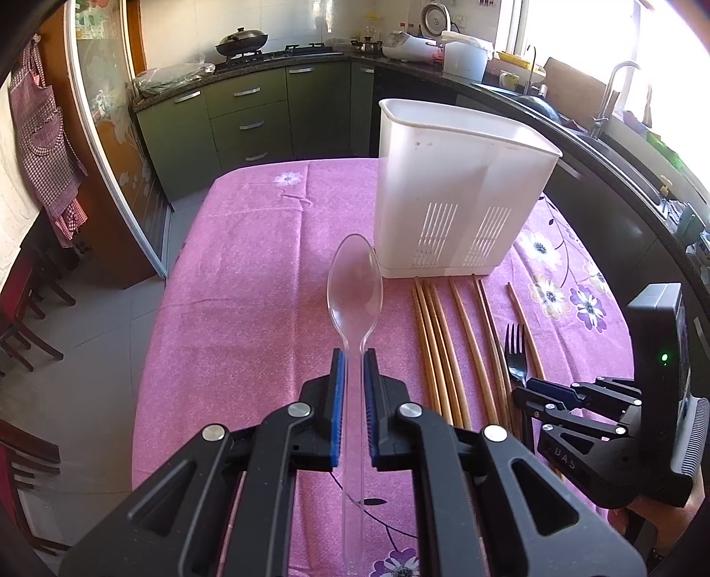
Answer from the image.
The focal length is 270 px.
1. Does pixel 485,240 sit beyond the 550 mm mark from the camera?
No.
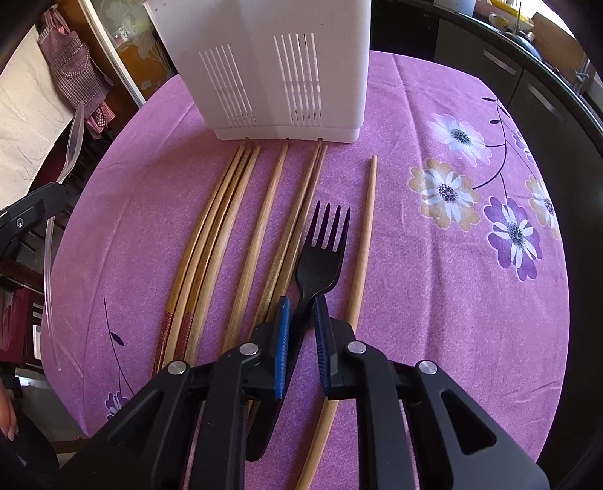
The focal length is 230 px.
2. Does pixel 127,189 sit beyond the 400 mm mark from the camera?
No.
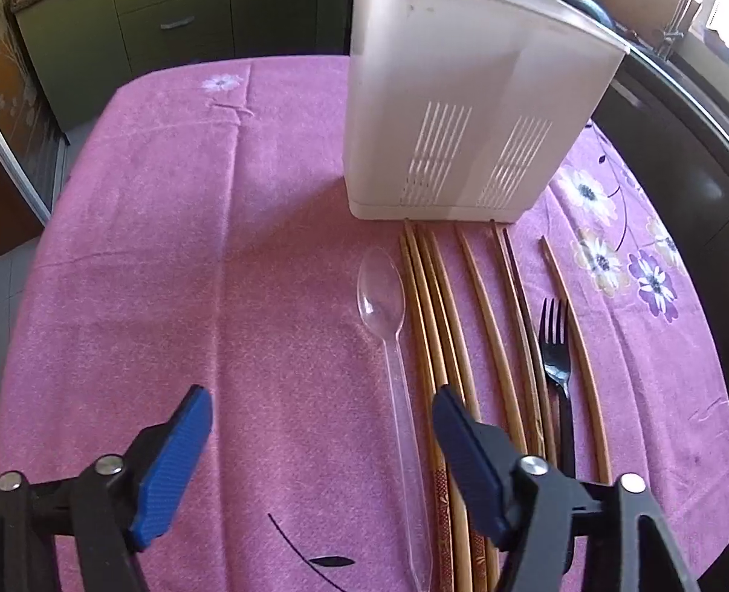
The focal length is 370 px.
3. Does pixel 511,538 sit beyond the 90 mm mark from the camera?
No.
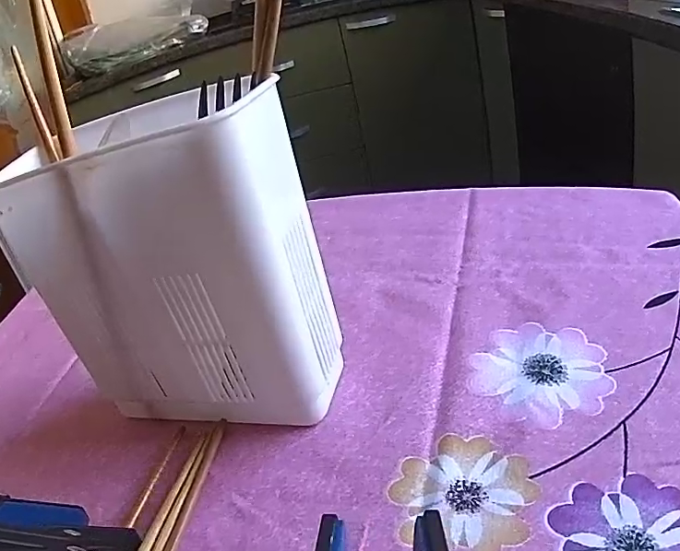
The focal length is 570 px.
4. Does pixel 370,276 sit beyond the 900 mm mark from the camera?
No.
